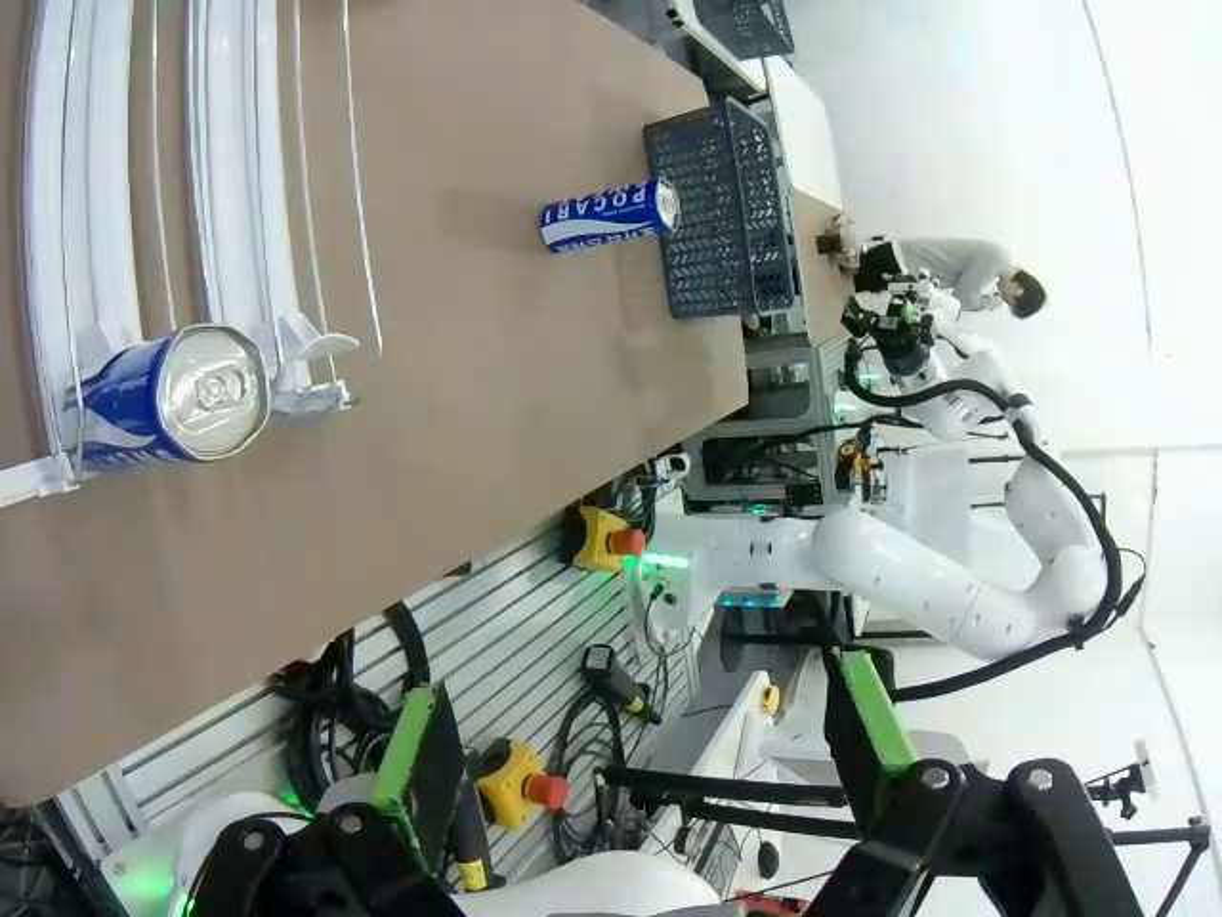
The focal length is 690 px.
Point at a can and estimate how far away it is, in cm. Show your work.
Pixel: (634, 211)
Edges: (604, 191), (615, 242)
Apparent size = √((615 - 604)² + (242 - 191)²) = 52 px
Physical size ≈ 5.0 cm
Depth = focal length · physical size / apparent size = 690 · 5.0 / 52 = 66.3 cm
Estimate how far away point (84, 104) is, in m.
0.258
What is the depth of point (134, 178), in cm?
29.8
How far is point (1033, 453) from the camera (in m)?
0.892
